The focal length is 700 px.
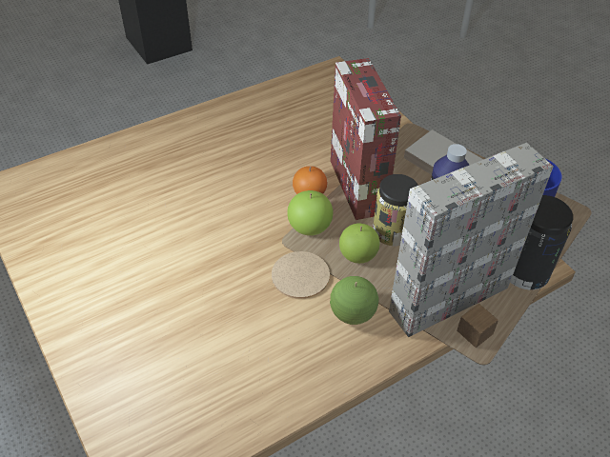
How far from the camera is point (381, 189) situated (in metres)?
1.105

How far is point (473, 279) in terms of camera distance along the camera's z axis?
3.369 ft

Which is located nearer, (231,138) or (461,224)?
(461,224)

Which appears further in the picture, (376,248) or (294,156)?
(294,156)

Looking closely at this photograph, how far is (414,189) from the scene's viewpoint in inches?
34.66

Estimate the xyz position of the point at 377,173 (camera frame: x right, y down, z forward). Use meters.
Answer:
(0.119, -0.090, 1.139)

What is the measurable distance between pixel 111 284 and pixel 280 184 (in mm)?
348

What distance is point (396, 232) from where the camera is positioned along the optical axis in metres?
1.140

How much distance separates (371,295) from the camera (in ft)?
3.383

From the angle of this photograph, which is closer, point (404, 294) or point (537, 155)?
point (537, 155)

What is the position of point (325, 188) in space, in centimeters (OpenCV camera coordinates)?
(3.6, -6.9, 122.7)

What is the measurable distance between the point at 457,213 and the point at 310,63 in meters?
1.923

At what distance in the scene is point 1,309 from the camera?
6.245ft

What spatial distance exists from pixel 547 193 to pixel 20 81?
2075 mm

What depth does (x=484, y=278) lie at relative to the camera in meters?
1.045

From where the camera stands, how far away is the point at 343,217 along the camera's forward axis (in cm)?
121.6

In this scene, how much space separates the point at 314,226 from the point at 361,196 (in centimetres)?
9.8
